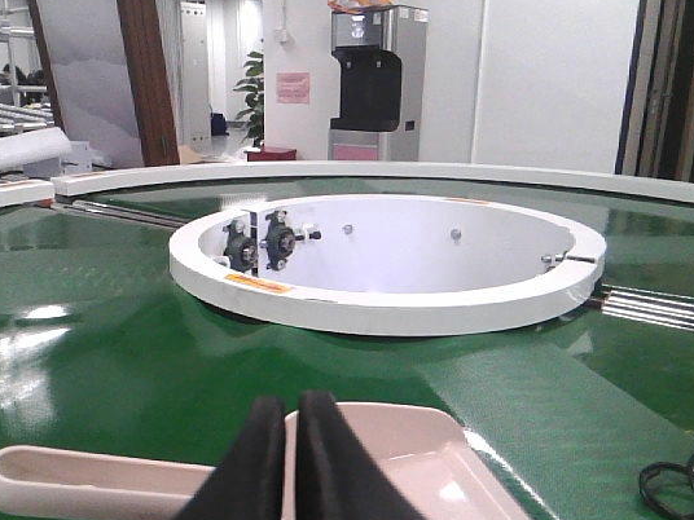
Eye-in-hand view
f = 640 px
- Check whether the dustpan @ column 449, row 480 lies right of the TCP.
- yes
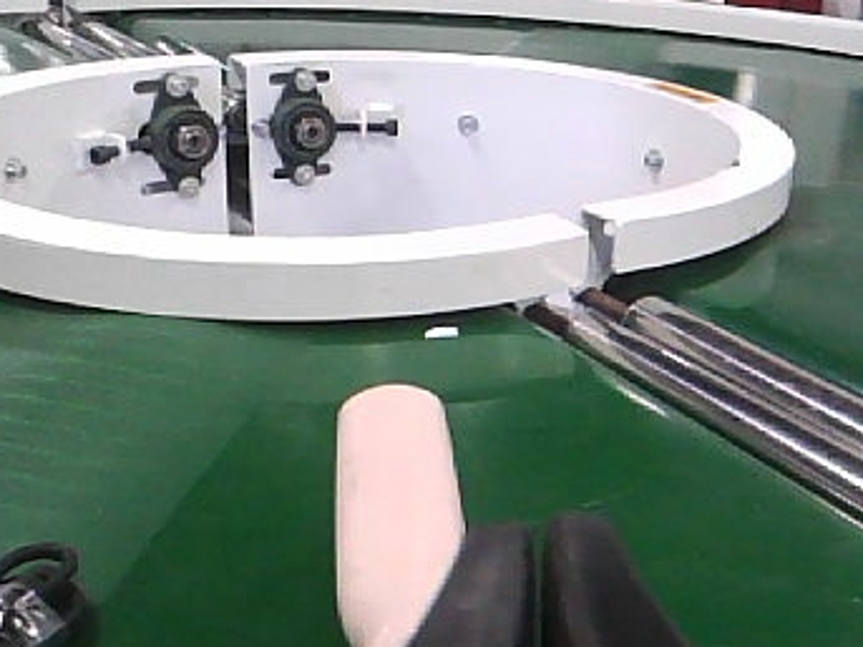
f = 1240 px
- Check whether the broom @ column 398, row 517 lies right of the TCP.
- no
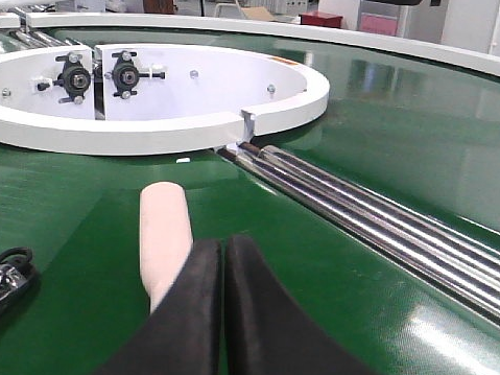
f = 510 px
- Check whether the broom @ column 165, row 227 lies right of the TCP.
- no
